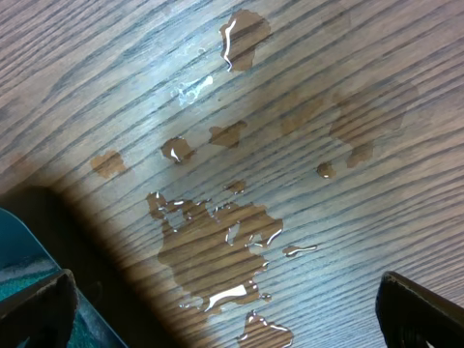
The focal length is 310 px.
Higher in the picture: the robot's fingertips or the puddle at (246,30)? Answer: the puddle at (246,30)
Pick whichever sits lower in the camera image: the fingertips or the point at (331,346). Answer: the point at (331,346)
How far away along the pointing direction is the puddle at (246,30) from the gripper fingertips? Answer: 0.107 meters
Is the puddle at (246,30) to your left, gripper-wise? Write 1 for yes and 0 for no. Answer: 0
